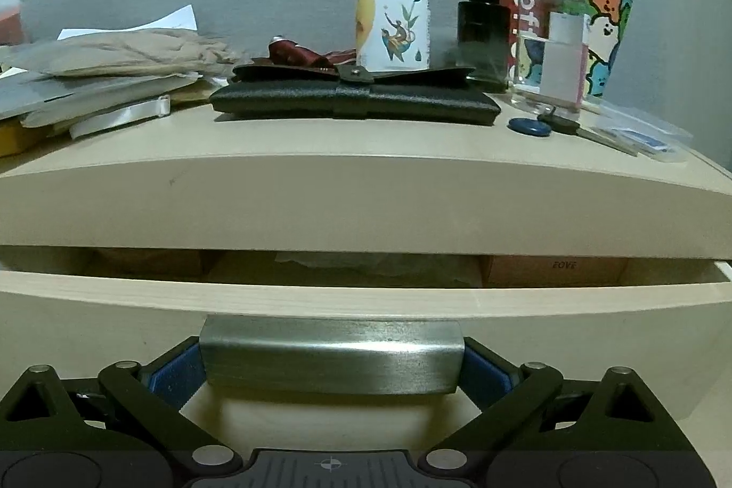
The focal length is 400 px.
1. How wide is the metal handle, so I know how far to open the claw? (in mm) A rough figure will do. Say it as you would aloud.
twenty-six millimetres
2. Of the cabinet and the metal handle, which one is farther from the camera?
the cabinet
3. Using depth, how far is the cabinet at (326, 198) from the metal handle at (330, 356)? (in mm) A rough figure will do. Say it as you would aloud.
seventy-three millimetres
